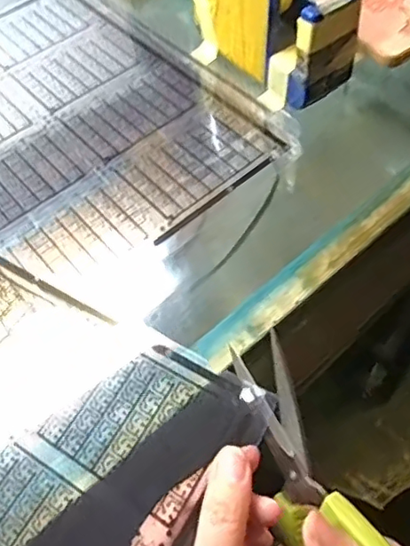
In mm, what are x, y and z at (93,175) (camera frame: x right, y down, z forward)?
(-77, -68, 398)

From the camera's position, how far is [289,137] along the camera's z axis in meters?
0.412

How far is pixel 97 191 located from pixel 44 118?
0.297 feet

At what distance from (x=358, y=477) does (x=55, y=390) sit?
876mm

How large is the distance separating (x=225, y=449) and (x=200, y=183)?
7.25 inches

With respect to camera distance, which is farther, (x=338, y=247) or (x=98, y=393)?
(x=338, y=247)

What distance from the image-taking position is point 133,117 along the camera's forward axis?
42.9 centimetres

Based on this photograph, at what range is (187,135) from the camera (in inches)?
16.27

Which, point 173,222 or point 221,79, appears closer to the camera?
point 173,222

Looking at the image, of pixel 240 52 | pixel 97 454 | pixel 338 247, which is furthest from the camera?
pixel 240 52

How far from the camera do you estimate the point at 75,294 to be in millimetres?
341

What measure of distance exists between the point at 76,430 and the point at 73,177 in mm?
179

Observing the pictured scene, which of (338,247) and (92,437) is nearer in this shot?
(92,437)

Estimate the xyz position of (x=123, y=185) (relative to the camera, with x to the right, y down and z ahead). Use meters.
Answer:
(-0.055, -0.060, 0.391)

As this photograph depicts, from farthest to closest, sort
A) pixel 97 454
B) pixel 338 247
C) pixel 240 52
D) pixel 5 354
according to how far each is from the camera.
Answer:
pixel 240 52 → pixel 338 247 → pixel 5 354 → pixel 97 454

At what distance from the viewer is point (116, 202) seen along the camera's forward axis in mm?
384

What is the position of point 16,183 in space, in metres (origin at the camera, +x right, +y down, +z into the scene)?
(-0.131, -0.062, 0.399)

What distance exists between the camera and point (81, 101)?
442mm

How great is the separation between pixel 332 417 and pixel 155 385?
0.874m

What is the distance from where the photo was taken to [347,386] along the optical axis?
115.2 cm

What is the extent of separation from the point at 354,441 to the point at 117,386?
0.888m

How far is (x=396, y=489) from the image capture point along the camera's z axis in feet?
3.471

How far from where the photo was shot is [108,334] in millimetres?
322
